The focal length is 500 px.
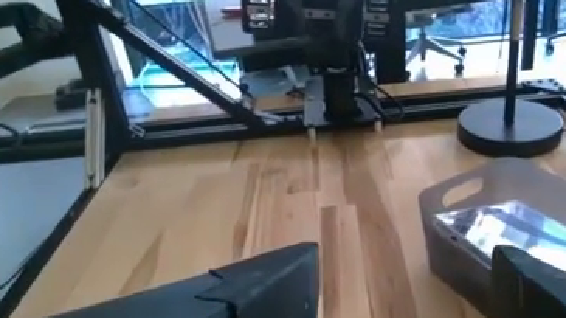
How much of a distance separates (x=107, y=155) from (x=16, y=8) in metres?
0.321

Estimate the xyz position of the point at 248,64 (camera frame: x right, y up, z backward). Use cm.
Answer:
(-6.6, 19.7, -108.7)

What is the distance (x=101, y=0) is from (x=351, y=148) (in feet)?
1.333

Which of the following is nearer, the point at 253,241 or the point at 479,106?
the point at 253,241

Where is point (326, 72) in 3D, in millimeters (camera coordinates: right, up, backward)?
(70, 134, -789)

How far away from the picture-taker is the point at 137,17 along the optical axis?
83.1 cm

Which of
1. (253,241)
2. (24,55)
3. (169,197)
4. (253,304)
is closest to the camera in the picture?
(253,304)

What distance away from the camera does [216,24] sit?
1241 millimetres

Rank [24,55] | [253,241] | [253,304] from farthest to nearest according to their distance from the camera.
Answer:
[24,55] → [253,241] → [253,304]

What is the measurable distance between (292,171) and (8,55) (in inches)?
20.54

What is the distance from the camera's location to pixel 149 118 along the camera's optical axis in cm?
89.1

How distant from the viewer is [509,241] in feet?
1.509

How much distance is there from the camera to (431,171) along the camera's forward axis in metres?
0.666

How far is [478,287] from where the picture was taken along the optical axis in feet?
1.427

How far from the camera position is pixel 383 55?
41.52 inches

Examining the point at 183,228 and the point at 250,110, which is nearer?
the point at 183,228

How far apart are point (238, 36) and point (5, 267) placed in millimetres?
671

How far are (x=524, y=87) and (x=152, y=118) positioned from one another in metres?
0.635

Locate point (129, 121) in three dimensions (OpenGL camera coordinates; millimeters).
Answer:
(-238, 58, -848)

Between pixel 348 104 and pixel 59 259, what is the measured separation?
0.450 metres

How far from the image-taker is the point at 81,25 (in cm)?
76.4

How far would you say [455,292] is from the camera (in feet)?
1.533

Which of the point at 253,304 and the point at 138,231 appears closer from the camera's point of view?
the point at 253,304
